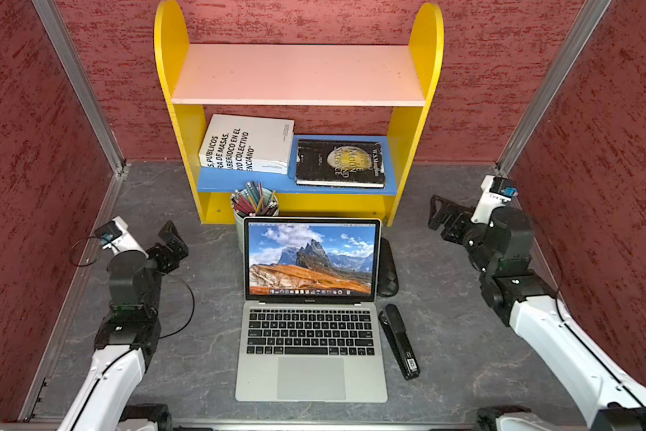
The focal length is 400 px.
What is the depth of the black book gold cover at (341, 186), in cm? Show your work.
Edge pixels: (297, 187), (385, 186)
Real size ≈ 20.9 cm
Size in the image = √((385 - 297)² + (187 - 186)²) = 88 px
Distance = focal length × real size / size in the image = 400 × 20.9 / 88 = 95.0 cm
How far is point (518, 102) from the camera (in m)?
1.106
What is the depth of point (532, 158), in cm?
114.9
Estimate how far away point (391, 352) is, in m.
0.878
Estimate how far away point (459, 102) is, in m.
1.100
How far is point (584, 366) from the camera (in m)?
0.473
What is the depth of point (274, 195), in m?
0.951
